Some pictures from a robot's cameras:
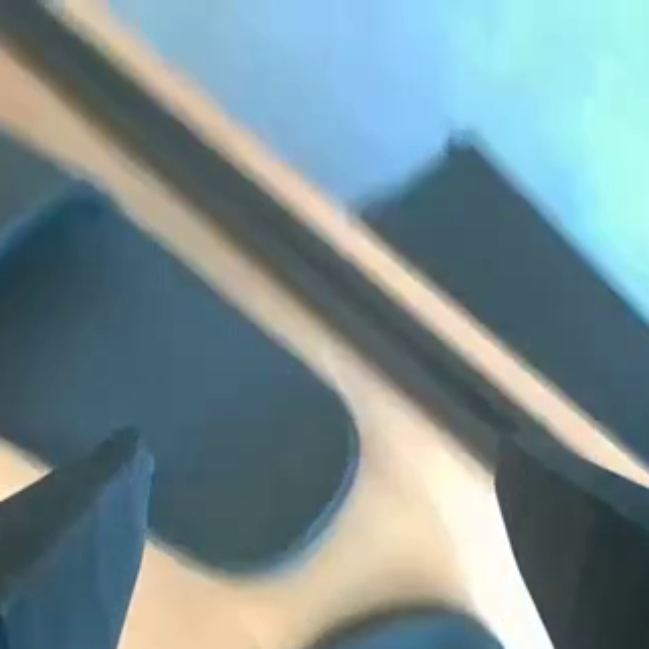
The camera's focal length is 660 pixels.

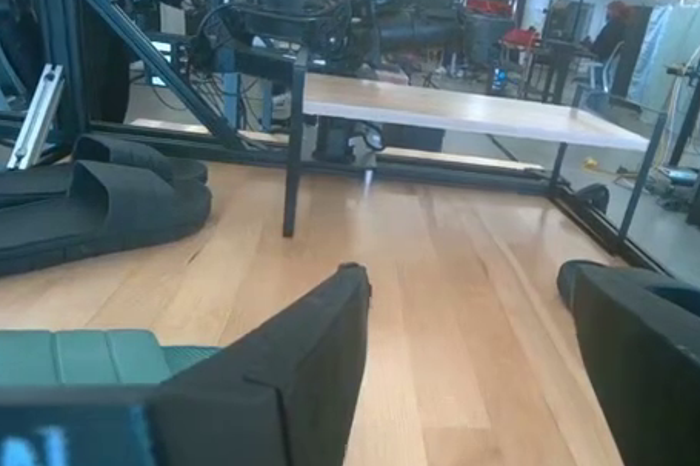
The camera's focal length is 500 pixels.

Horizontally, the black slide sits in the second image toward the left.
